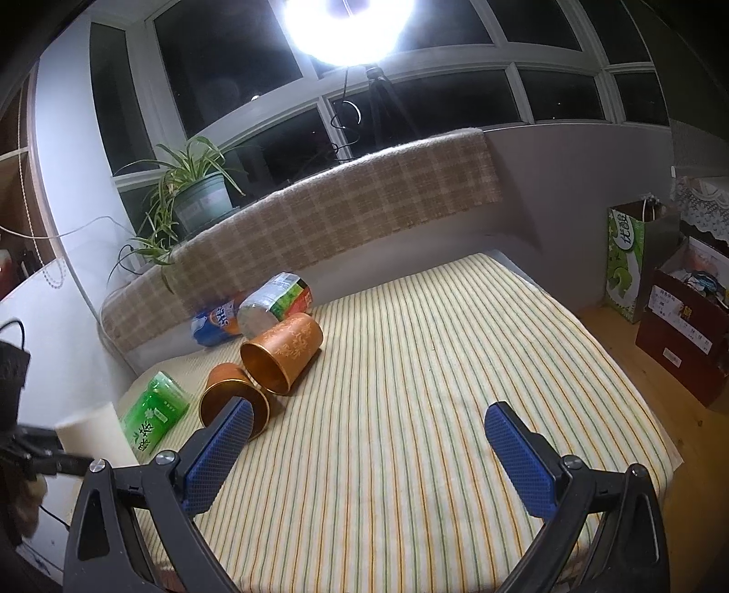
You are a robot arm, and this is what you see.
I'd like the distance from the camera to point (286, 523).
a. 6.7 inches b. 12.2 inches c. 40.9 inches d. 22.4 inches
a.
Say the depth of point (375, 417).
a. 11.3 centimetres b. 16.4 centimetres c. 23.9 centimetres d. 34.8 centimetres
c.
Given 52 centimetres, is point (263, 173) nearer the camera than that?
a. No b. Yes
a.
